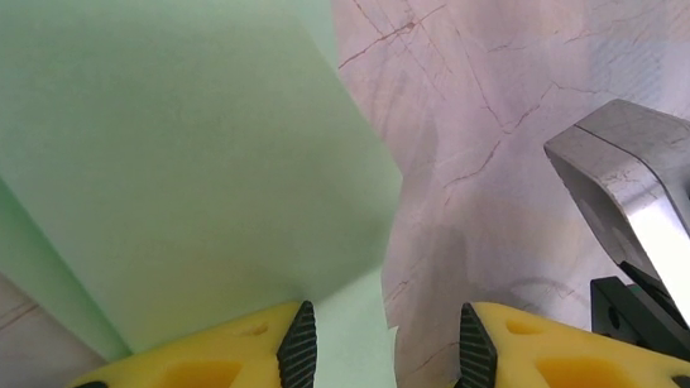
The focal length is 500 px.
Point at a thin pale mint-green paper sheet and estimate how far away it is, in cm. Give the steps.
Location: (188, 152)
Opposite edges: (49, 239), (320, 54)
Span in pixels = √((320 - 49)² + (239 - 54)²) = 328 px
Physical span ≈ 4.9 cm
Depth = focal length · physical span / span in pixels = 500 · 4.9 / 328 = 7.5 cm
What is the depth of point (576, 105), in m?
0.195
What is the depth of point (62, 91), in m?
0.061
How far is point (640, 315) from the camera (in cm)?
14.0
